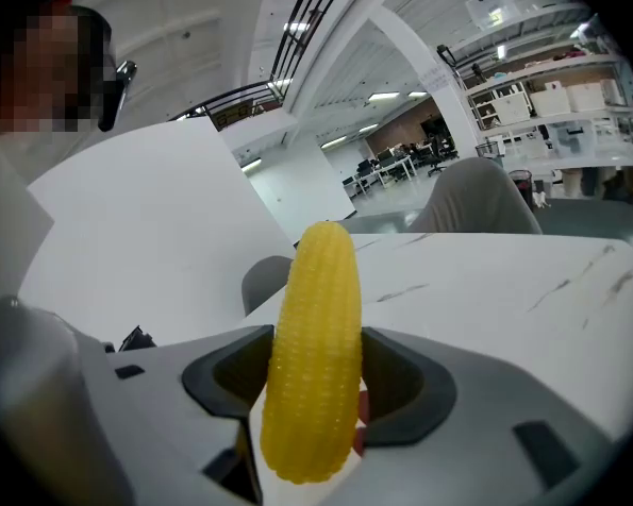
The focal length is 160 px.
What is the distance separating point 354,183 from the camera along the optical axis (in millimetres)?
5230

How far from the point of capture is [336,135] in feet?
15.185

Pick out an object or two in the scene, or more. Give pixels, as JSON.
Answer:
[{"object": "cob", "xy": [313, 388]}]

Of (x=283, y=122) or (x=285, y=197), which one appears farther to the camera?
(x=285, y=197)

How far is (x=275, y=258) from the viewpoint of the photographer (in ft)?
2.625

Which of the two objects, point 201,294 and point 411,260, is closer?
point 411,260

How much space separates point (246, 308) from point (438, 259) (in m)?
0.737

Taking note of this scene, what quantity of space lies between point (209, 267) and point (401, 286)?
3.553ft

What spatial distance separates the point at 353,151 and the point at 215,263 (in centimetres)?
591.7

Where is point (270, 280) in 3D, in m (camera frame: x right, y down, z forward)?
(-0.217, 0.129, 0.741)

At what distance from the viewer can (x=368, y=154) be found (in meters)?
5.146

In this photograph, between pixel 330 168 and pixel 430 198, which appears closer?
pixel 430 198

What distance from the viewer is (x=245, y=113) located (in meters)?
2.700

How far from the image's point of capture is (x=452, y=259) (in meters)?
0.221

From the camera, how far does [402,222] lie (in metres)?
2.333

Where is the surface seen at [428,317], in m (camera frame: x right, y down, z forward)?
(0.144, 0.083, 0.175)

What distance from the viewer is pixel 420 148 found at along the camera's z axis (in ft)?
13.978

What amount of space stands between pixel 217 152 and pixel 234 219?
1.932 feet
